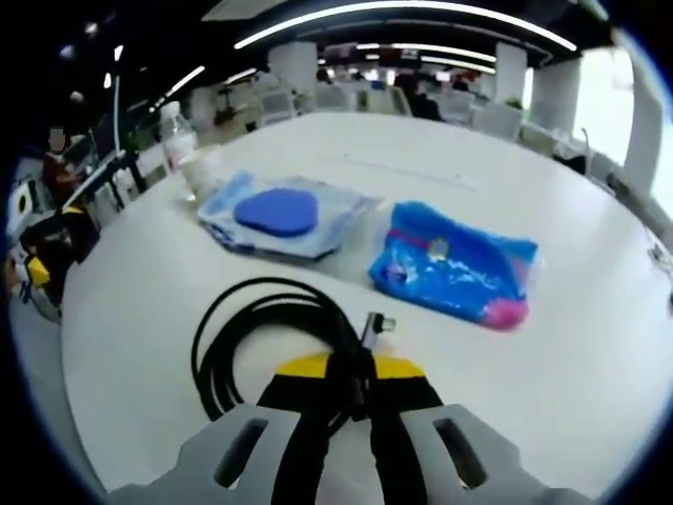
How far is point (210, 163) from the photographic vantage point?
0.778 ft

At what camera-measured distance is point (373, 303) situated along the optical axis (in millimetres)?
156

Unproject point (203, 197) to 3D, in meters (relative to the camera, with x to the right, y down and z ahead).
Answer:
(-0.201, -0.083, 0.259)

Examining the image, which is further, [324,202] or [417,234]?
[324,202]

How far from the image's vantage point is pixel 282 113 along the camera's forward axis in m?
2.354

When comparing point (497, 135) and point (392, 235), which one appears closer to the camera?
point (392, 235)

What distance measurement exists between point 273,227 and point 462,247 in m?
0.172

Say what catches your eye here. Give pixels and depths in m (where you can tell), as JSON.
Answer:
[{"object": "coiled black cable", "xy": [262, 340]}, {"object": "small connector plug", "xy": [376, 324], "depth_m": 0.124}, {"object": "blue printed packet", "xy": [455, 276], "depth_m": 0.155}]

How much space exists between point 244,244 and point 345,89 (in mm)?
2836

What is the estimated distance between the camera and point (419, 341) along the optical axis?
0.434 ft

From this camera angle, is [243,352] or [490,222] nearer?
[243,352]

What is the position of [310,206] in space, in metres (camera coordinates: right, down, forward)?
(-0.038, -0.052, 0.230)

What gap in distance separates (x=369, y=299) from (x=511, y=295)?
0.112m

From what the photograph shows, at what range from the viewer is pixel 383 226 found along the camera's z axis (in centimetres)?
22.0

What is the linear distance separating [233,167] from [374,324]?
43.7cm

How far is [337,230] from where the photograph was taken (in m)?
0.179

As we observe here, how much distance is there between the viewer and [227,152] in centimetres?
52.3

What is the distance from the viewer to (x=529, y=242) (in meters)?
0.134
